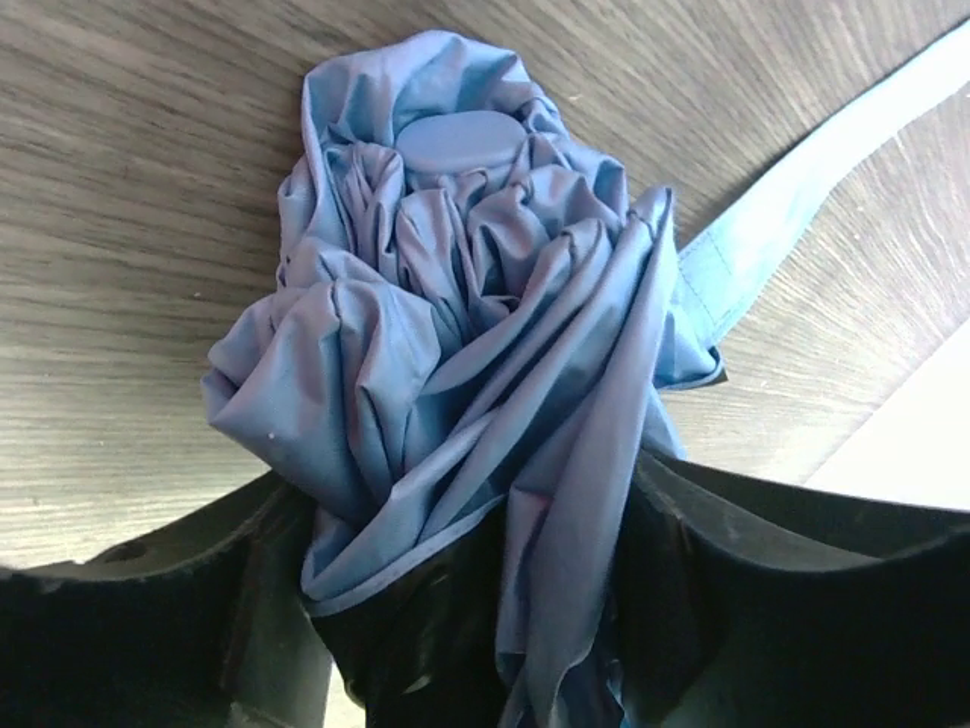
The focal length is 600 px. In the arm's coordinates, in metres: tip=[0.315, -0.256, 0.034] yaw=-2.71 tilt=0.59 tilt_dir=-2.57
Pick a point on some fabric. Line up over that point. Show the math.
Fabric: pixel (466, 342)
Where the gripper would land: (429, 387)
Offset right in the image ~ -0.013 m (measured in the arm's xy plane; from this camera angle, the point appears right of the landing spot)
Offset up in the image ~ 0.056 m
Image right, in the arm's axes = (cos(yaw), sin(yaw)) = (cos(-2.71), sin(-2.71)) = (-0.908, -0.418)
Image up, in the arm's axes = (-sin(yaw), cos(yaw)) = (0.418, -0.908)
Move = offset right * image right + offset up * image up = -0.013 * (-0.908, -0.418) + 0.056 * (0.418, -0.908) = (0.035, -0.045) m
New position = tip + move = (0.315, -0.256) + (0.035, -0.045) = (0.350, -0.301) m
Distance to move = sqrt(0.035**2 + (-0.045)**2) = 0.057 m
Already lined up (within 0.02 m)? 0.057 >= 0.02, so no
